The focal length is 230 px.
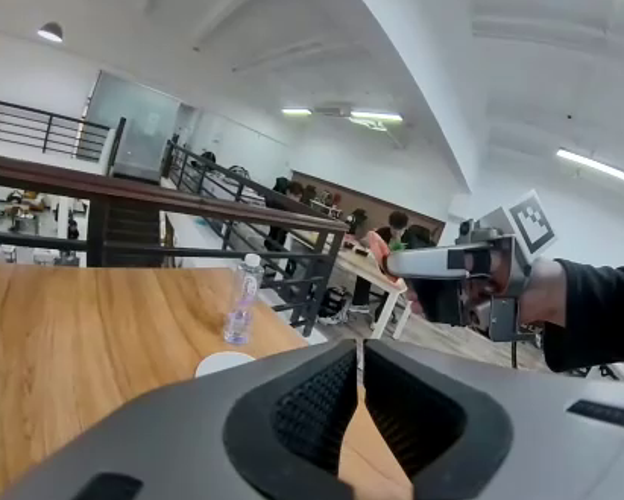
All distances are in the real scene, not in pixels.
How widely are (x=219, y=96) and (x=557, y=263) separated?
6656mm

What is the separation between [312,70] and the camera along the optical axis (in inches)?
142.47

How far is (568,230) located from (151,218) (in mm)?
7658

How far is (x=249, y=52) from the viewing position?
146.53 inches

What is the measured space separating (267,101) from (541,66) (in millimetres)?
5979

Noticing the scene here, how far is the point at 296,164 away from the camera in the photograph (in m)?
6.217

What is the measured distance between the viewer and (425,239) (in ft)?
7.724

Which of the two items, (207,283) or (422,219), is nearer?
(207,283)

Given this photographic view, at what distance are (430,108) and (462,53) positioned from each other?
0.876 meters

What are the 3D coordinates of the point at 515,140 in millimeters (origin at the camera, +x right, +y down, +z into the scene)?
(3177, -1757, 2534)

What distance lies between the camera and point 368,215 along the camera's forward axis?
4980mm

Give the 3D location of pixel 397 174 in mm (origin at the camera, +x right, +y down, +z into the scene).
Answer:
(1736, -1595, 4416)

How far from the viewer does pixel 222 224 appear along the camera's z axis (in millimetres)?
2800

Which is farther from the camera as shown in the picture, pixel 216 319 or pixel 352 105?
pixel 352 105

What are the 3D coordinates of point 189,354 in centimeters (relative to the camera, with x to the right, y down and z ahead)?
(-27.1, 22.5, 47.4)

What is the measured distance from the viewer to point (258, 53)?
3715mm

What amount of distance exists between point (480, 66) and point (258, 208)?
2.791 metres

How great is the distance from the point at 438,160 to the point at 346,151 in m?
2.200

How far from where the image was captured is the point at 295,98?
5115mm

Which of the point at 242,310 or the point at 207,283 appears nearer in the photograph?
the point at 242,310

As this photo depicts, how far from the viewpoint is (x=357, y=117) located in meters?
3.688

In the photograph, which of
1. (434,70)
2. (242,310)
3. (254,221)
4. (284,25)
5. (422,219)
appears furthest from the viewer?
(422,219)

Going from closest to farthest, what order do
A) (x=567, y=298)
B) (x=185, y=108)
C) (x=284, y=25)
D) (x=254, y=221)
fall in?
(x=567, y=298) → (x=254, y=221) → (x=284, y=25) → (x=185, y=108)
